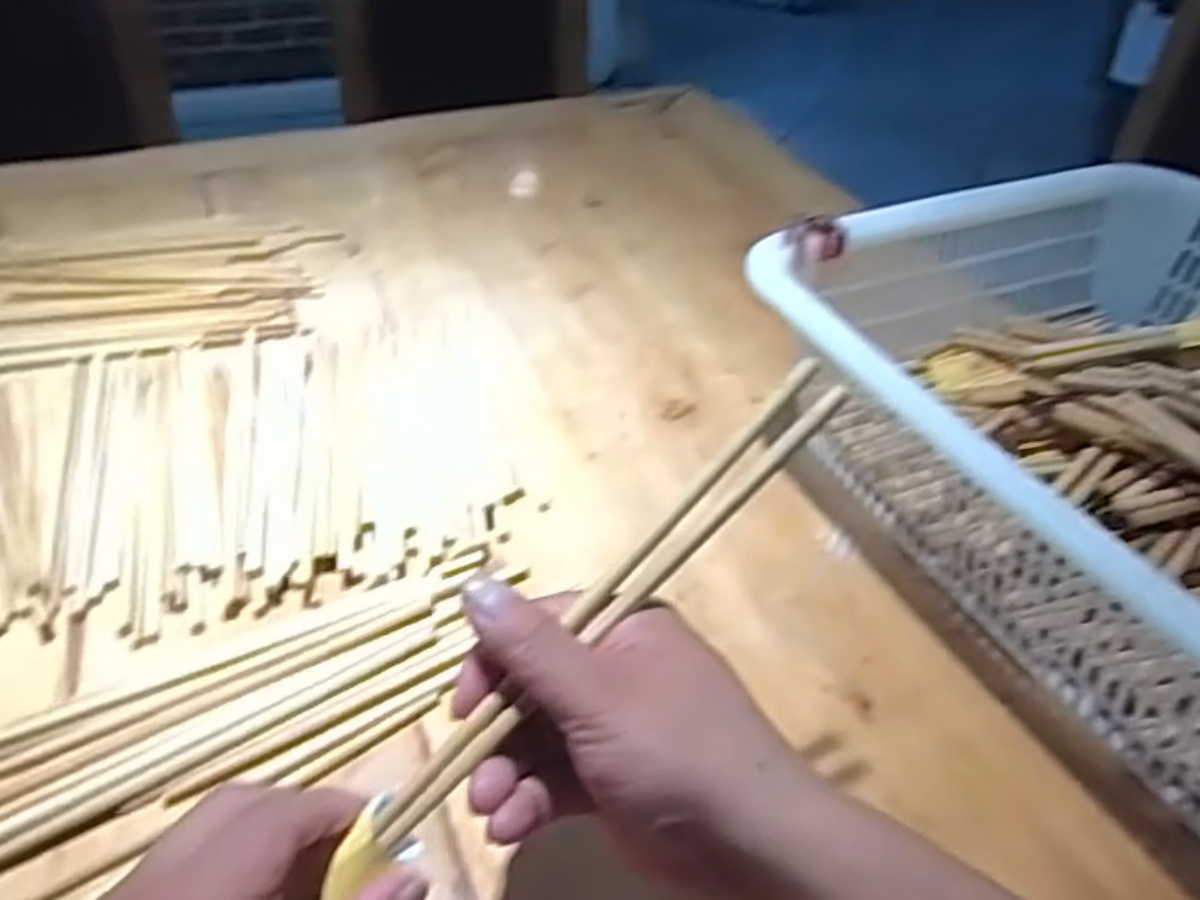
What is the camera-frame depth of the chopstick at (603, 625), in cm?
32.8
